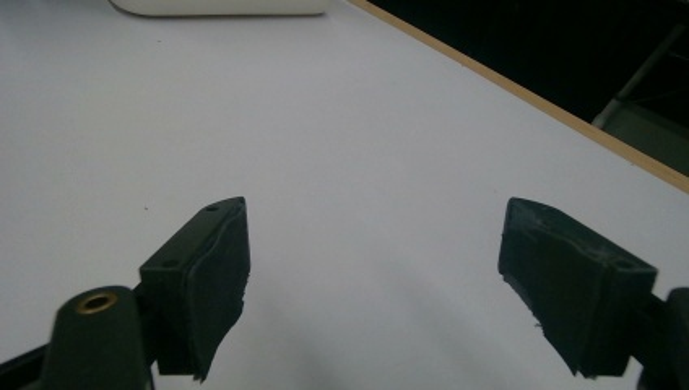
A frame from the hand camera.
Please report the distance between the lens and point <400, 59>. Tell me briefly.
38.7 centimeters.
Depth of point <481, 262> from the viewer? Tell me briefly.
19.6 centimeters, roughly.
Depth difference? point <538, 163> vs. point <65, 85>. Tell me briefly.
Approximately 6.0 centimeters.
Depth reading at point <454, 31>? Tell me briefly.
141.2 centimeters, roughly.
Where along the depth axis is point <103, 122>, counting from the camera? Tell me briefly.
Close to 21.1 centimeters.
